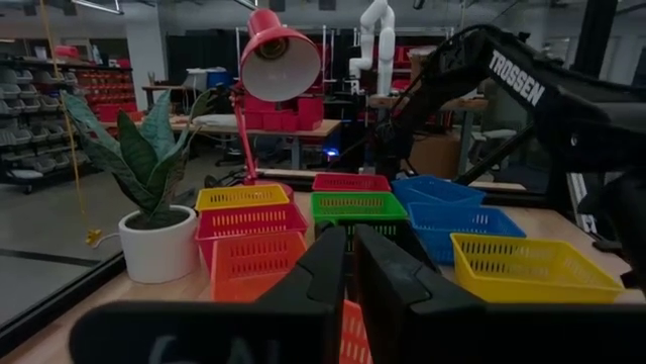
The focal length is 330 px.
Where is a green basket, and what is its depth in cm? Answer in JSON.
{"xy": [335, 205], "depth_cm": 66.0}
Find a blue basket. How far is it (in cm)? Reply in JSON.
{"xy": [438, 220], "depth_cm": 63.8}
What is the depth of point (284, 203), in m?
0.583
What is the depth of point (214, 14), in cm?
424.0
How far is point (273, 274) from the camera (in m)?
0.445
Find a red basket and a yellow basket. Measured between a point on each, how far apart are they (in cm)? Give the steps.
Red basket: at (328, 181), depth: about 73.3 cm
Yellow basket: at (240, 196), depth: about 66.7 cm
Gap across the image: about 18.2 cm
Depth gap = 73.3 - 66.7 = 6.6 cm
Total distance = sqrt(gap across the image^2 + depth gap^2) = sqrt(18.2^2 + 6.6^2) = 19.4 cm
